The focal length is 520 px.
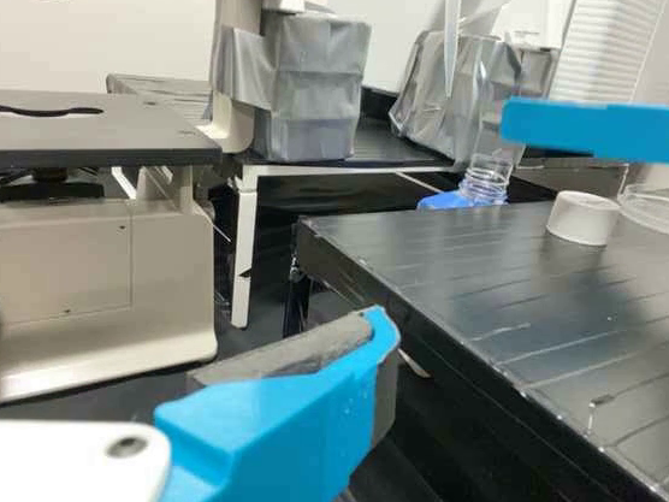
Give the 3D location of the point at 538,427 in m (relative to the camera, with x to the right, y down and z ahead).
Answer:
(0.069, 0.061, 0.183)

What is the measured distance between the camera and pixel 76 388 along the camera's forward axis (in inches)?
14.81

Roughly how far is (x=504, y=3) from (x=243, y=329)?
405 mm

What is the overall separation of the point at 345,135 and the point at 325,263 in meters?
0.183

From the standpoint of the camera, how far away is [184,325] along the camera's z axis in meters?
0.423

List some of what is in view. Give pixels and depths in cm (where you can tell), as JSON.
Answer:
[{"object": "white cap", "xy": [584, 218], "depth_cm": 34.8}, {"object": "small clear bottle", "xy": [490, 164]}]

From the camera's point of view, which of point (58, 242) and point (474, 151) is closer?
point (58, 242)

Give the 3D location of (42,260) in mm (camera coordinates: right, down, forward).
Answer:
(-196, 6, 350)

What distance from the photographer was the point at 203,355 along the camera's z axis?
0.432 m

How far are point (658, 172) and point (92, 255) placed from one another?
2.472 ft

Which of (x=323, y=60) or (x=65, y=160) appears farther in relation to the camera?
(x=323, y=60)

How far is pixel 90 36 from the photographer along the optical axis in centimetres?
90.3

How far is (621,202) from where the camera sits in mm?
449

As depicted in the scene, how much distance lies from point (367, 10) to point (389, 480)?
583 mm

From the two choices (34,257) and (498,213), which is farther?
(498,213)

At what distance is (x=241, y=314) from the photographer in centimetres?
47.5

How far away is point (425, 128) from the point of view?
0.555m

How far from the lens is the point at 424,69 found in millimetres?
553
